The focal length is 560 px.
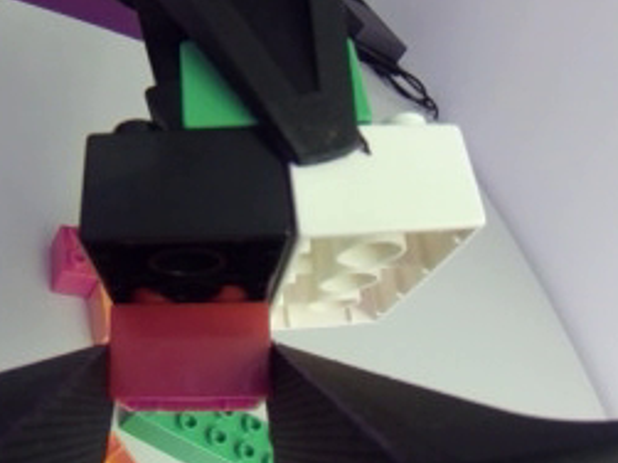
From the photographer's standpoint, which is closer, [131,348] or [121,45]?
[131,348]

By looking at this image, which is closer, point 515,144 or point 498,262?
point 498,262

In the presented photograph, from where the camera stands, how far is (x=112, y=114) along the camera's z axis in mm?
390

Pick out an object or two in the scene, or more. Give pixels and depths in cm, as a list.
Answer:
- white brick (380,227): 8.6 cm
- black brick (180,227): 8.0 cm
- red brick (180,343): 10.3 cm

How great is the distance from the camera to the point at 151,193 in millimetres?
81

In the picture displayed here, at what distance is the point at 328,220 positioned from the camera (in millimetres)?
85

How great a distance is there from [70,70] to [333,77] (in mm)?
377

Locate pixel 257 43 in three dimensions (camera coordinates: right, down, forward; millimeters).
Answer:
(-8, -30, 86)

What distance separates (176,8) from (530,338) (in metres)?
0.584

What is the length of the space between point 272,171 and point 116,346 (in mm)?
46

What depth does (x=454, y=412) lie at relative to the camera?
0.067 meters

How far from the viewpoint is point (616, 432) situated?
49 mm

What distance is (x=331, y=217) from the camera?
0.278 ft

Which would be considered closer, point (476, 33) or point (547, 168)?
point (547, 168)

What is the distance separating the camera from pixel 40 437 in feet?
0.198

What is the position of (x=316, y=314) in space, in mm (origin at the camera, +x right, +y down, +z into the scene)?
(2, 20, 139)

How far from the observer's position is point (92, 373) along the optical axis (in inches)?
3.42

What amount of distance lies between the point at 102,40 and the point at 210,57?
1.399ft
